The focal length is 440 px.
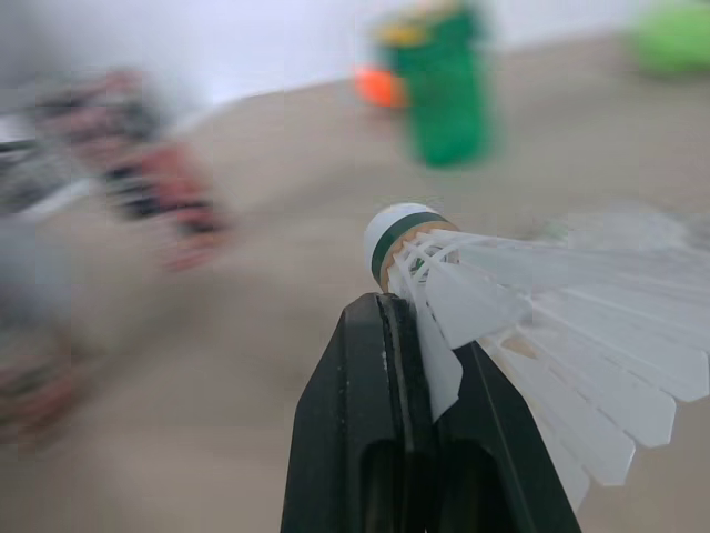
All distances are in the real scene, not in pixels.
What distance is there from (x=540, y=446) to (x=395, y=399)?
0.070 feet

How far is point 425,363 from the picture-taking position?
0.07 metres

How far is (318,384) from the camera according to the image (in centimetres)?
6.7

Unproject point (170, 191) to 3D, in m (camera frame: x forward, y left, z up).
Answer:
(0.329, 0.140, 0.057)

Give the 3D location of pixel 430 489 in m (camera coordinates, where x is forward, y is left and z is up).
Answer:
(0.060, -0.010, -0.031)

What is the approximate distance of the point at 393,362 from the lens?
0.07 m

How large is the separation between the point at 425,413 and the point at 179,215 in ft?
1.04

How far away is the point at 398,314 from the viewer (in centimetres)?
7.5

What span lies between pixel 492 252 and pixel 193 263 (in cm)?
31.0

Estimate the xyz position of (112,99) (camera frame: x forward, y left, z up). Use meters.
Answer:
(0.292, 0.163, 0.112)

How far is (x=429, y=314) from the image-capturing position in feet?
0.26

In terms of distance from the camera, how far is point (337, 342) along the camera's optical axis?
73 millimetres

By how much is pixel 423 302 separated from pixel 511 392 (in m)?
0.02

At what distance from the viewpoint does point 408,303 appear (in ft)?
0.26

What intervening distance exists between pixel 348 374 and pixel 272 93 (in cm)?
82.0

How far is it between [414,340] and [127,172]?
304 millimetres

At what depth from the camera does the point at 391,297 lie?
0.259 feet

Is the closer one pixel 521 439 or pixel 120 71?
pixel 521 439

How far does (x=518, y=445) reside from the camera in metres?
0.06
